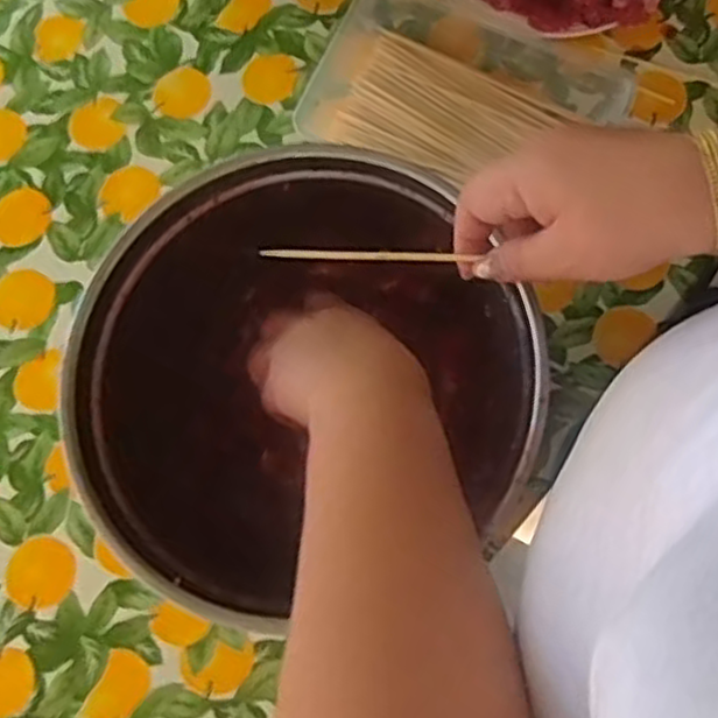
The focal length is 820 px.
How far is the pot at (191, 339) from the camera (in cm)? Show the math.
Edges: (277, 148), (277, 638)
True span: about 31.7 cm
Apparent span = 638 - 148 = 490 px
Distance from the camera = focal length * true span / apparent span = 820 * 31.7 / 490 = 53.0 cm
